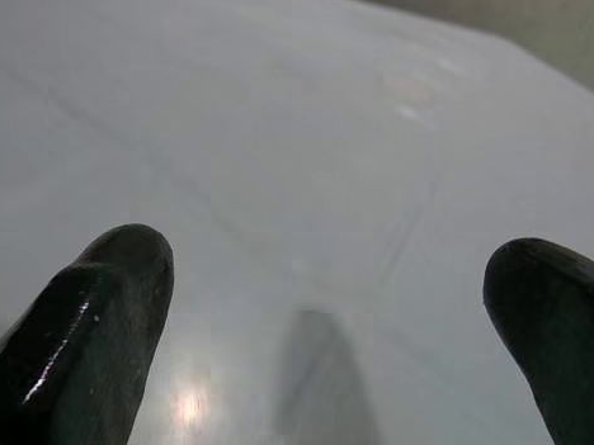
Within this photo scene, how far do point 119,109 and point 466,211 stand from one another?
0.617ft

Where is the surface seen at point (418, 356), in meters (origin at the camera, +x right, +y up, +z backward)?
(0.040, -0.045, -0.172)

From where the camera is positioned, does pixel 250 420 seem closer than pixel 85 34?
Yes

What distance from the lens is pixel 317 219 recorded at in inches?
8.86

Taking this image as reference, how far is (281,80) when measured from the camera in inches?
14.49

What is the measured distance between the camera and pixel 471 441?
5.85 inches

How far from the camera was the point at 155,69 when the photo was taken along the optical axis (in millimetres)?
322

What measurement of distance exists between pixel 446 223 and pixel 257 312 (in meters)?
0.125

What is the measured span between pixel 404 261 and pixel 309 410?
92 millimetres

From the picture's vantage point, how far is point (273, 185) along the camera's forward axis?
0.240m

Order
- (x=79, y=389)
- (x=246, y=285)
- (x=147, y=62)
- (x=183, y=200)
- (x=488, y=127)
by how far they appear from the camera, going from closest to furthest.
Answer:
1. (x=79, y=389)
2. (x=246, y=285)
3. (x=183, y=200)
4. (x=147, y=62)
5. (x=488, y=127)

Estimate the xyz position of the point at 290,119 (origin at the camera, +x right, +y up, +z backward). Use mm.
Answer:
(-4, 62, -311)

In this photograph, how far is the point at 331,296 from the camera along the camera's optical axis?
18.6 centimetres

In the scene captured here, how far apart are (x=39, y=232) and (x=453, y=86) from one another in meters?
0.415

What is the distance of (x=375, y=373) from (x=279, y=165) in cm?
12.7

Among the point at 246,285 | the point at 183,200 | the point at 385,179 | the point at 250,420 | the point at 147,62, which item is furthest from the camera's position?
the point at 147,62

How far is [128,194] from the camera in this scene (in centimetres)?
20.4

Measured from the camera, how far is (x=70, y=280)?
2.83 inches

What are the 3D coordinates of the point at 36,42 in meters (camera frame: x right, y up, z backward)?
(-0.158, 0.109, -0.307)

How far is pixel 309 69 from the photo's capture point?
1.343 ft

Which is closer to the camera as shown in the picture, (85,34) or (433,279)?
(433,279)

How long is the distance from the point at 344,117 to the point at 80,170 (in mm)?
183

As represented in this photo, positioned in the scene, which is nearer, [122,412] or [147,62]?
[122,412]
